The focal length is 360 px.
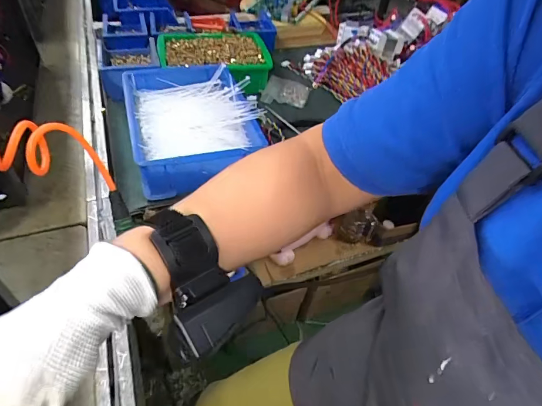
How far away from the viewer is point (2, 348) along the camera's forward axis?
0.178 metres

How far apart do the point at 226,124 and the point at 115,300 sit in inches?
18.43

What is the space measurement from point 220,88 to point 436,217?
580 millimetres

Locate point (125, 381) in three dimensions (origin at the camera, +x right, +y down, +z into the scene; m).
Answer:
(-0.165, 0.203, 0.407)

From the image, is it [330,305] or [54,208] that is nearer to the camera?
[54,208]

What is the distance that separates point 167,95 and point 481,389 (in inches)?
26.91

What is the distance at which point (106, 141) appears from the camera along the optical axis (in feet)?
2.370

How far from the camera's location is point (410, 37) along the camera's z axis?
994 millimetres

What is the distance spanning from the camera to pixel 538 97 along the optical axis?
0.194 metres

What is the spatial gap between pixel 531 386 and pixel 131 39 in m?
0.967

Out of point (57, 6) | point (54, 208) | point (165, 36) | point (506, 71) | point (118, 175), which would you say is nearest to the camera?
point (506, 71)

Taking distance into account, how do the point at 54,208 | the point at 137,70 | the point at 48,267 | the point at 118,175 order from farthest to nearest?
the point at 137,70, the point at 118,175, the point at 54,208, the point at 48,267

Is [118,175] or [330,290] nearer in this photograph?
[118,175]

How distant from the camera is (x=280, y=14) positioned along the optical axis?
3.303 feet

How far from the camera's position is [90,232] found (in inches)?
22.03

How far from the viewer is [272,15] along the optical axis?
39.22 inches

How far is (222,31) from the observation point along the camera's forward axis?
0.891 meters

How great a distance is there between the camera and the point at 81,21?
114.2cm

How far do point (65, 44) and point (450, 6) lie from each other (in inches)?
44.35

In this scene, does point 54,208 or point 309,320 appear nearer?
point 54,208

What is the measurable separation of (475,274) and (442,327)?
3.7 cm

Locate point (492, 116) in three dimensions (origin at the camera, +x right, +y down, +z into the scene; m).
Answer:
(0.134, -0.052, 0.216)

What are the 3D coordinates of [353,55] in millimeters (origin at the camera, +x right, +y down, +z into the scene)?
(204, -364, 883)
